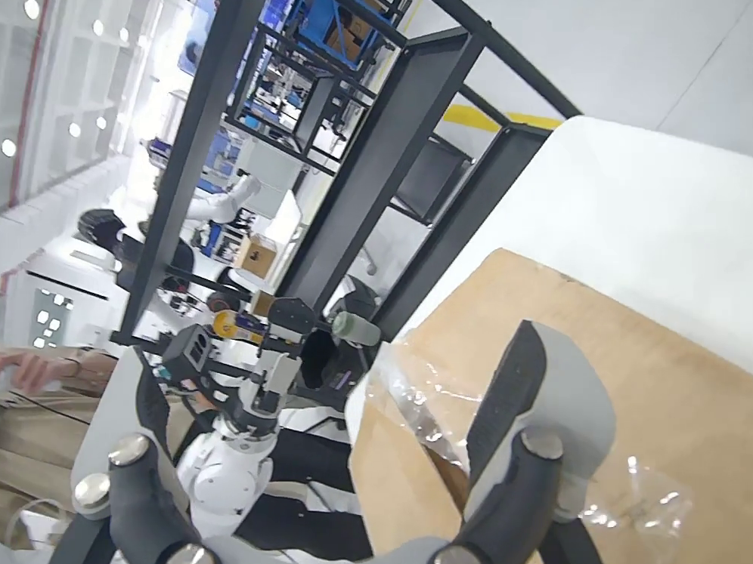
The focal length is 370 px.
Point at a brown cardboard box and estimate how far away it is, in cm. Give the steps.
Position in the image: (257, 252)
Edge pixels: (249, 272), (263, 237)
Size in pixels = sqrt((263 - 249)^2 + (272 - 237)^2) = 38 px
Real size: about 16.7 cm
Distance from the camera = focal length * real size / size in pixels = 370 * 16.7 / 38 = 162.6 cm
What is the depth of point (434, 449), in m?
0.247
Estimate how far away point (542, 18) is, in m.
1.565
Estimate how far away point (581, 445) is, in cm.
7.8
